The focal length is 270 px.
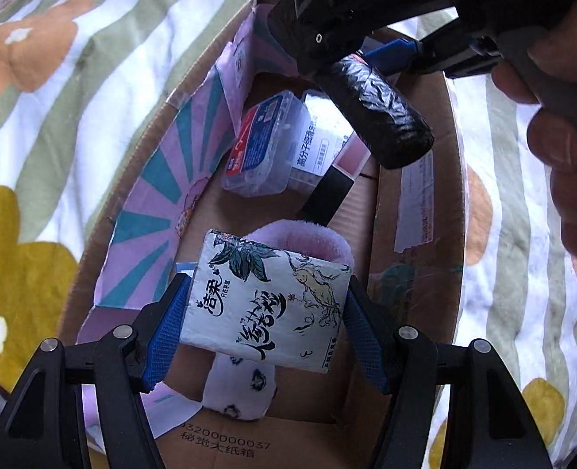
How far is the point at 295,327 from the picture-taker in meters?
0.100

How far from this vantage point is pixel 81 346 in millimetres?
64

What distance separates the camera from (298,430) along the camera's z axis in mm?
149

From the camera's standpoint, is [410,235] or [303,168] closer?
[410,235]

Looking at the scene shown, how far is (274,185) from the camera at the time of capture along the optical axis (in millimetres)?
183

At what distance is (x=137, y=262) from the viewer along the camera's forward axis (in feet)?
0.427

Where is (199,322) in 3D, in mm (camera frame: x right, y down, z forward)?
(-33, 34, 96)

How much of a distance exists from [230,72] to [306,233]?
120mm

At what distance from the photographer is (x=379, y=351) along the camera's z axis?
0.242 feet

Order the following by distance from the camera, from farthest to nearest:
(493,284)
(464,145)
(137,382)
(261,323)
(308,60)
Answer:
(464,145), (493,284), (308,60), (261,323), (137,382)

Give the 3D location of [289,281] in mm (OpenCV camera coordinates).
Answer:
(0, 18, 103)

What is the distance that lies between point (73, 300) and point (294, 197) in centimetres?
17.5

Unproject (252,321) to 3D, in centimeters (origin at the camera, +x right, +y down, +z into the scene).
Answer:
(-1.3, 3.3, 9.8)

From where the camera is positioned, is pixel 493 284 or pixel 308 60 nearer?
pixel 308 60

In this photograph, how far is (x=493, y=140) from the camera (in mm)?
285

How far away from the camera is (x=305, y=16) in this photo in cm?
7.7

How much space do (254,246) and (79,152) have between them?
22.1 cm

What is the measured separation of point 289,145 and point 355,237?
91 mm

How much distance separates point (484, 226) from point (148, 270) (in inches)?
12.71

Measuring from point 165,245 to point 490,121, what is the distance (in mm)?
429

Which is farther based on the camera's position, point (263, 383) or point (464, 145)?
point (464, 145)

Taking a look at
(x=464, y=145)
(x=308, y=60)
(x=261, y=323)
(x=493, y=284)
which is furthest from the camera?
(x=464, y=145)

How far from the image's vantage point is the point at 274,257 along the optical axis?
104 millimetres
